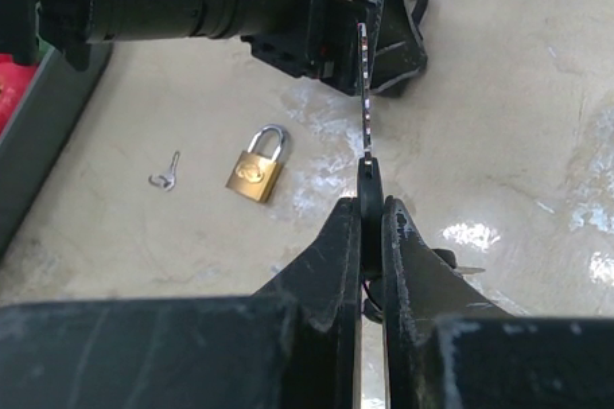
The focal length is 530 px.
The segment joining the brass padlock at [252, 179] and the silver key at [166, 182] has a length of 103 mm.
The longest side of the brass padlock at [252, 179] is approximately 58 mm.
